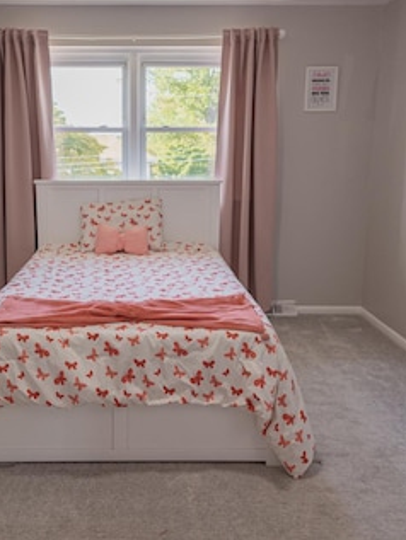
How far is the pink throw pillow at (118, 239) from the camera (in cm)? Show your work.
Opposite edges: (95, 239), (150, 241)
Physical size: about 38.1 cm
Size in pixels = sqrt((150 - 95)^2 + (241 - 239)^2) = 55 px
Focal length: about 480 px
Depth = focal length * physical size / size in pixels = 480 * 38.1 / 55 = 332.5 cm
